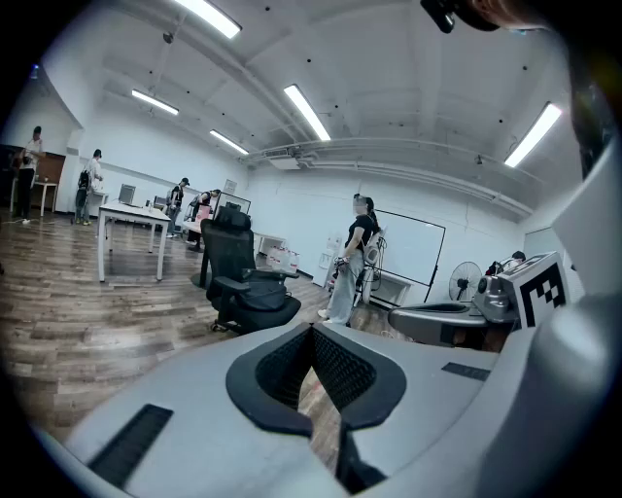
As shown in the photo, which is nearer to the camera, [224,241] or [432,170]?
[224,241]

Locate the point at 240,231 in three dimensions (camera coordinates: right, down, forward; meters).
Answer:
(-0.645, -0.143, 1.255)

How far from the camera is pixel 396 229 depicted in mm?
2116

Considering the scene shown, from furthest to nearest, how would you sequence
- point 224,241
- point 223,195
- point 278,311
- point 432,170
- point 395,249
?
point 432,170
point 395,249
point 223,195
point 224,241
point 278,311

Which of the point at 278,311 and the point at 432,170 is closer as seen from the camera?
the point at 278,311

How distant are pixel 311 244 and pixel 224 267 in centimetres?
288.8

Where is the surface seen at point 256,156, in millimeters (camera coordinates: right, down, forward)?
(-1970, -3258, 4552)

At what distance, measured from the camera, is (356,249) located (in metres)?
1.612

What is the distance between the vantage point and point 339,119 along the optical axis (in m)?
2.613

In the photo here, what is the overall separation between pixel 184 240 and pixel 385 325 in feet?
16.747

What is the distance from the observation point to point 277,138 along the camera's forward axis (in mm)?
3689

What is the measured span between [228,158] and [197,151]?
1198mm

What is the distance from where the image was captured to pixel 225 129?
3.276 m

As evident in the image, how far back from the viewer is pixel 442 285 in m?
2.314

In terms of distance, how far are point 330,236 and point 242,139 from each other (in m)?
4.086

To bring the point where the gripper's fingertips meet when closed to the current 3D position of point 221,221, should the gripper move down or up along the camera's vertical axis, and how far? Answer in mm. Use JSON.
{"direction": "up", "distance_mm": 264}

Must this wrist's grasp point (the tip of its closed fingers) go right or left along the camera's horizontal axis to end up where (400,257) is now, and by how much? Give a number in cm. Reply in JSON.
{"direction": "right", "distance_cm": 135.7}

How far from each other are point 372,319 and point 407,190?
282.0 centimetres

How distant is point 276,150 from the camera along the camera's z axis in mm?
3713

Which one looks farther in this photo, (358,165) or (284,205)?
(284,205)

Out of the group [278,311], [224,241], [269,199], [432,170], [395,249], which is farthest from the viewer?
[269,199]

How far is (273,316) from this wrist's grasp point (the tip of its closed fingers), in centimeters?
85.9

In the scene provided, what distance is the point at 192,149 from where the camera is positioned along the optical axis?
3.368 m

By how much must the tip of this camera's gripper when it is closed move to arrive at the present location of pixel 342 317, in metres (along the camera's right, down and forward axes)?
(0.370, 0.802, 1.567)

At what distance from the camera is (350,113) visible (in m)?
2.376

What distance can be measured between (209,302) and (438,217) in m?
4.167

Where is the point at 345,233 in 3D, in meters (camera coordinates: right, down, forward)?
(0.804, -0.327, 3.427)
